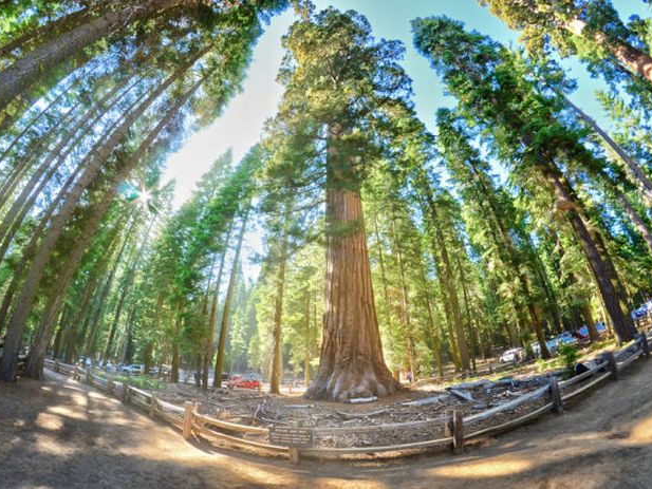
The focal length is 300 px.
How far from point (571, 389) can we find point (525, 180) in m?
9.35

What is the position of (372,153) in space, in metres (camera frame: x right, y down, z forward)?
(1.47, -2.83, 9.35)

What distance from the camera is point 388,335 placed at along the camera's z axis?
2171cm

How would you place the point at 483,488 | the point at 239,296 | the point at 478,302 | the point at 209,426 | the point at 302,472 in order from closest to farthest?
the point at 483,488 → the point at 302,472 → the point at 209,426 → the point at 478,302 → the point at 239,296

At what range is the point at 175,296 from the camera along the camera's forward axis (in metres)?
20.3

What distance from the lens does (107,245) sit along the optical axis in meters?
21.9

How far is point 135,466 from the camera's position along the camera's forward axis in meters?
5.69

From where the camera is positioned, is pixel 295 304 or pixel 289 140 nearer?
pixel 289 140

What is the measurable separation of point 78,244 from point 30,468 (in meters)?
7.86

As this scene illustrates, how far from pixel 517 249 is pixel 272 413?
1705cm

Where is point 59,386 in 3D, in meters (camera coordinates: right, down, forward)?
(-8.85, 4.72, 10.64)

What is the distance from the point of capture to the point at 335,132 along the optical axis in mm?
10805

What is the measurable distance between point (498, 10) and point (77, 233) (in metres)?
21.2

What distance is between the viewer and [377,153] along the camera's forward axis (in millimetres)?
9275

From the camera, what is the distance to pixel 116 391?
38.8ft

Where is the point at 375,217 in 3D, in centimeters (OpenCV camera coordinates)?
(391, -214, 2323)

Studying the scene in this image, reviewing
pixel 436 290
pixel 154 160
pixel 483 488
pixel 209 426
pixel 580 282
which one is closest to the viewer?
pixel 483 488

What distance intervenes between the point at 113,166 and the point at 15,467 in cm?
1192

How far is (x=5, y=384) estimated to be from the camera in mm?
8626

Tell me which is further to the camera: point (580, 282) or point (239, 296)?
point (239, 296)

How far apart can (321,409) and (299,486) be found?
420 centimetres

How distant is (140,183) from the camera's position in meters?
19.9

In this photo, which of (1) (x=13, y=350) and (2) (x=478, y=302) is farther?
(2) (x=478, y=302)
